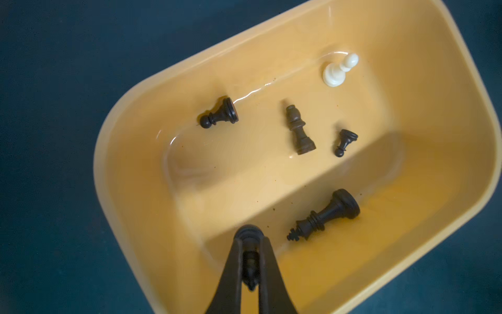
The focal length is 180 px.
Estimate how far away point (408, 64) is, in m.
0.14
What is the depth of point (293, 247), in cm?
15.7
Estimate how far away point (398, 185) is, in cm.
16.2
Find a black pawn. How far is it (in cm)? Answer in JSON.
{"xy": [225, 113], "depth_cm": 14.6}
